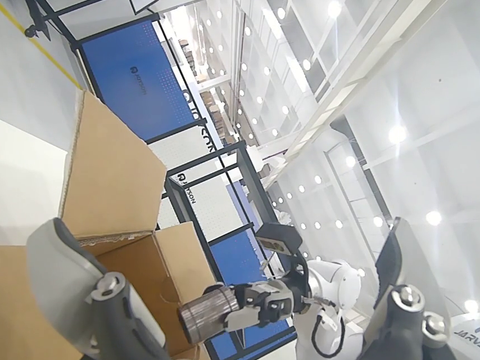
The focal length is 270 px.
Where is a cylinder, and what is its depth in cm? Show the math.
Pixel: (203, 316)
Endpoints: (183, 328), (236, 300)
Span in pixels = √((236 − 183)² + (328 − 300)²) = 60 px
True span ≈ 7.2 cm
Depth = focal length × true span / span in pixels = 270 × 7.2 / 60 = 32.4 cm
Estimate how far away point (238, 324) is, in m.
0.34
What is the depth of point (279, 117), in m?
6.54
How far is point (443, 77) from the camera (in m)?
4.11
